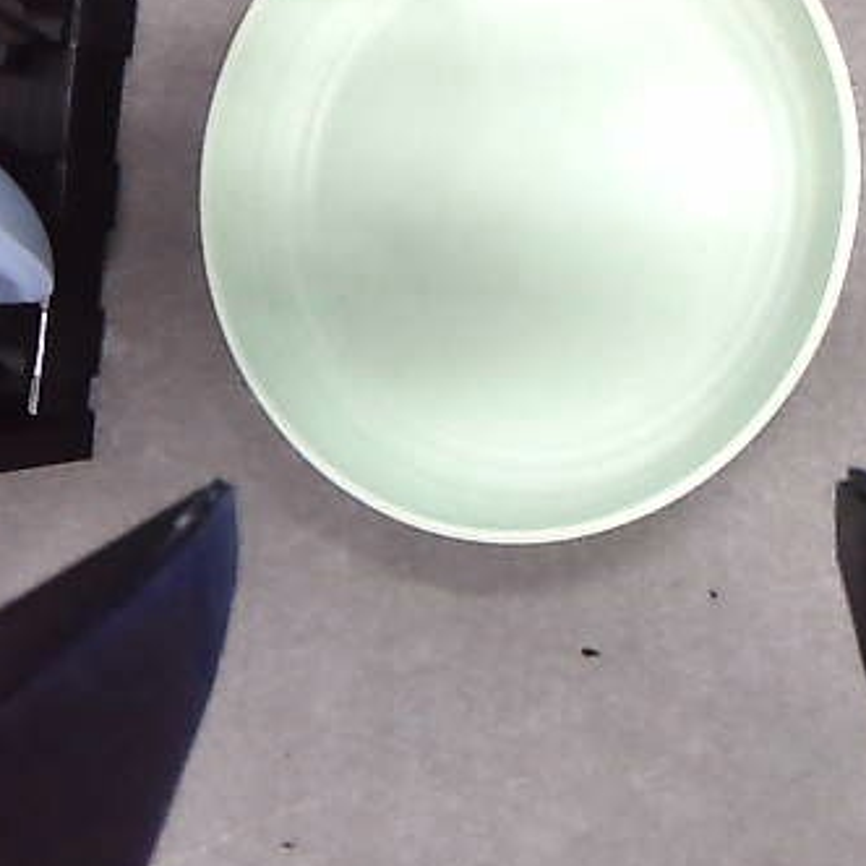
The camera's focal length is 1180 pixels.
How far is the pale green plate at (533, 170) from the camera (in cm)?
35.0
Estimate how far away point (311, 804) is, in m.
0.383
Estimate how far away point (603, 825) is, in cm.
34.6
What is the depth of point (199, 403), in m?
0.404
